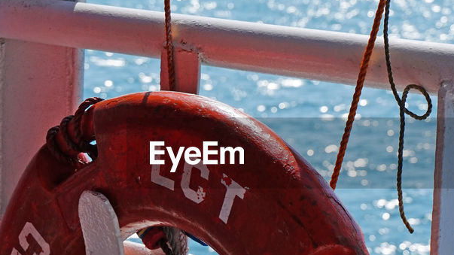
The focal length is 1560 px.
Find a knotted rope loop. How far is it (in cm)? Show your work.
Pixel: (72, 135)
Edge pixels: (61, 159), (91, 97)
Size in the image = √((91 − 61)² + (159 − 97)²) = 69 px
Physical size ≈ 12.4 cm
Depth = focal length × physical size / size in the image = 1560 × 12.4 / 69 = 280.3 cm
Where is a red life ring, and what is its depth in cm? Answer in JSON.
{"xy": [213, 210], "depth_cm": 256.4}
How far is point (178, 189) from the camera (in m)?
2.614
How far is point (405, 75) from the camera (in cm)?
263.3
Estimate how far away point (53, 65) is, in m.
3.237
